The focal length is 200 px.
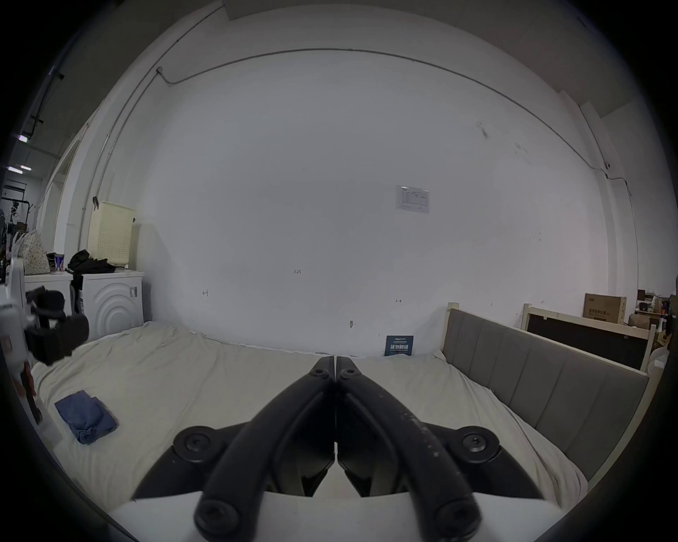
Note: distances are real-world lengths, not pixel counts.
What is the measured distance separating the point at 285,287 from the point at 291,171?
0.73m

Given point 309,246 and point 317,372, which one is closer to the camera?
point 317,372

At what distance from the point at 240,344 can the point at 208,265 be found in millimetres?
560

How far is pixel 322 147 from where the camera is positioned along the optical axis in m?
1.15

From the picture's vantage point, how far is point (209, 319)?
1150mm

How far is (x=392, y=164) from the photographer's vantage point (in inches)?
45.45

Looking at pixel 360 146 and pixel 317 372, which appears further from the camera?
pixel 360 146

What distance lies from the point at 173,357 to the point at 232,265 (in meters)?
0.66

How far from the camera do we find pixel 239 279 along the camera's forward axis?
1152 millimetres

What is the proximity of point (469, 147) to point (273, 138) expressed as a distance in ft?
4.85

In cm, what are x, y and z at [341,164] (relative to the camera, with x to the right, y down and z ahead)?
(1.5, -67.8, 115.1)

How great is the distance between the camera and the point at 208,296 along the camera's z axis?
3.776 ft

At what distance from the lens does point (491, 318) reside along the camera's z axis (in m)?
1.16

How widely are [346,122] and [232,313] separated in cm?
149.2

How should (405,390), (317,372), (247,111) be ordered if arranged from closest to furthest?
(317,372), (405,390), (247,111)

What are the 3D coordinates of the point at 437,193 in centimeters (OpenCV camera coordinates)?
(65.0, -51.8, 115.9)

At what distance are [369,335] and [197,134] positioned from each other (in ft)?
6.74

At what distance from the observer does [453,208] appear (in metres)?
1.16

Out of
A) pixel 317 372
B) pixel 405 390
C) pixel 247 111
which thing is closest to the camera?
pixel 317 372

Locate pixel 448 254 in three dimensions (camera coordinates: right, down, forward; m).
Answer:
(0.702, -0.109, 1.163)

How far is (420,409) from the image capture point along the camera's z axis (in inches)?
22.22

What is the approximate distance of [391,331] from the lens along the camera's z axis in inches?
45.67

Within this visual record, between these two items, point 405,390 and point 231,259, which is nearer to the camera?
point 405,390
